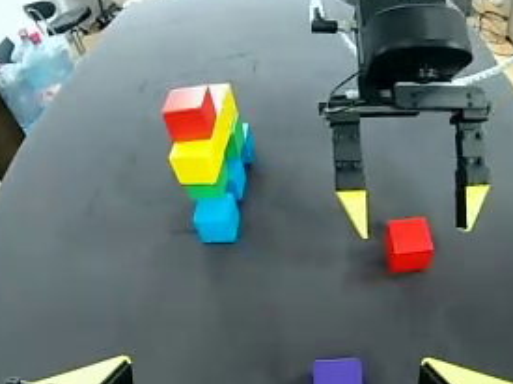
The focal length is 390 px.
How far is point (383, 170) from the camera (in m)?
0.365
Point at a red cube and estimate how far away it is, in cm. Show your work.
Pixel: (411, 245)
Edge pixels: (406, 218), (413, 272)
Size in the image = √((413 − 406)² + (272 − 218)²) = 54 px
True size ≈ 4.2 cm
Depth = focal length × true size / size in the image = 390 × 4.2 / 54 = 30.3 cm
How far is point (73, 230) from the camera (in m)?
0.373
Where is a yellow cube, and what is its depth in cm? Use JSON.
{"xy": [194, 161], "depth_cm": 28.1}
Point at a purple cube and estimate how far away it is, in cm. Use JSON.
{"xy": [336, 375], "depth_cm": 23.0}
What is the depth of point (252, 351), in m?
0.277
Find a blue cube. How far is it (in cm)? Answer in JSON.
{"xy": [215, 217], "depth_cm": 31.7}
